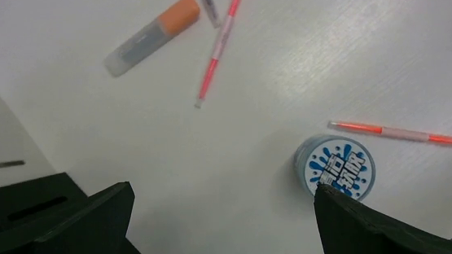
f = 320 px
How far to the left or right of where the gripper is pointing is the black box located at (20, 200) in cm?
left 18.8 cm
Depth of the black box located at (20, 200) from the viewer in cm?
28.8 cm
